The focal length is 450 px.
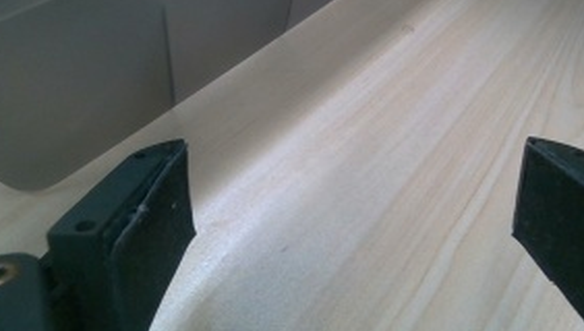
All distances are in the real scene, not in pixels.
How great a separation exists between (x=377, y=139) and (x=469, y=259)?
0.053 meters

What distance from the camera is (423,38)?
0.201 meters

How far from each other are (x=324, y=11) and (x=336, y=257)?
0.377ft

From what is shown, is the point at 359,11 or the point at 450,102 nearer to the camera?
the point at 450,102

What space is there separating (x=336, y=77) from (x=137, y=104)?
79 millimetres

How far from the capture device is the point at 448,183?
0.163 meters

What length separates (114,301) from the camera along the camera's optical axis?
0.221ft

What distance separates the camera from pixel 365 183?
0.522 ft

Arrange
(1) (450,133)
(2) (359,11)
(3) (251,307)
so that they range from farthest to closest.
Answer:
(2) (359,11) > (1) (450,133) > (3) (251,307)

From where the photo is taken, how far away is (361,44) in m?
0.194

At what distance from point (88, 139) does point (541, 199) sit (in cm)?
12.4

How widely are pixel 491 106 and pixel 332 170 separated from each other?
0.080 m

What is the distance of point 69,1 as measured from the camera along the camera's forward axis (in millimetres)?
97

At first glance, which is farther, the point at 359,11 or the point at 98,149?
the point at 359,11

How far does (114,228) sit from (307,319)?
0.081m

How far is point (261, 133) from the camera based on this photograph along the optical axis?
164 millimetres

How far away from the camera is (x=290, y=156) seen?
161 mm

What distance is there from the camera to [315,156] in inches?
6.39

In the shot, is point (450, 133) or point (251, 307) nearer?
point (251, 307)

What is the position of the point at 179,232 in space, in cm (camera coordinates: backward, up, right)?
(-9.3, -1.4, -2.3)

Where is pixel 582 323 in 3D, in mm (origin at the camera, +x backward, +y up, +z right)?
(-142, -51, 93)

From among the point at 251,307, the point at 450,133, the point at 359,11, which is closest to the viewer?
the point at 251,307

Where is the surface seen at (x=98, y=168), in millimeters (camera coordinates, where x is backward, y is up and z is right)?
(-148, -1, -63)
